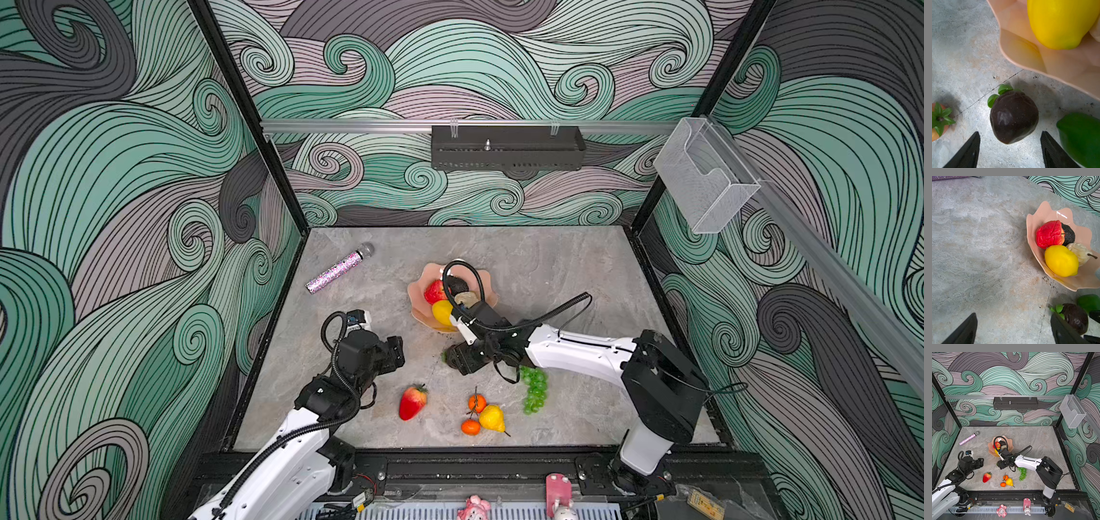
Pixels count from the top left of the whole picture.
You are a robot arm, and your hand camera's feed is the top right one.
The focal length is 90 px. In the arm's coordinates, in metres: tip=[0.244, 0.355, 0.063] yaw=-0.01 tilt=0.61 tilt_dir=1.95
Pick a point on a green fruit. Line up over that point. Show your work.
Green fruit: at (1096, 139)
Where the gripper would land: (1008, 136)
Error right in the picture ≈ 0.080 m
Error up in the picture ≈ 0.000 m
Picture right, in the arm's axes = (cos(yaw), sin(yaw)) = (cos(-0.01), sin(-0.01)) = (1.000, -0.010)
Picture up, in the arm's axes = (-sin(yaw), cos(yaw)) = (0.010, 1.000)
Move = error right × picture right + error up × picture up = 0.080 × (1.000, -0.010) + 0.000 × (0.010, 1.000) = (0.080, -0.001) m
Target = tip + move = (0.244, 0.355) + (0.080, -0.001) = (0.324, 0.354) m
Distance to move = √(0.080² + (-0.001)²) = 0.080 m
Lined up before the move (within 0.02 m)? 0.080 ≥ 0.02, so no
